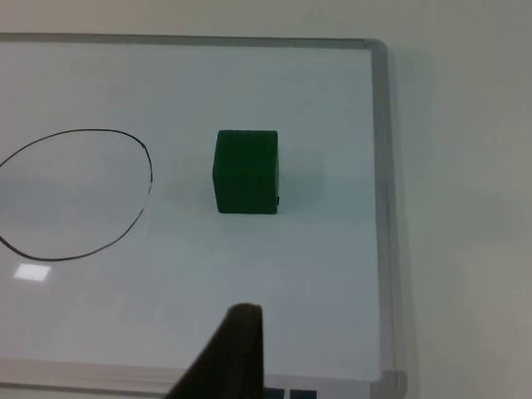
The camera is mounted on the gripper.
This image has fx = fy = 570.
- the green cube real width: 2 inches.
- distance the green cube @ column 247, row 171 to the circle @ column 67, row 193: 7 inches.
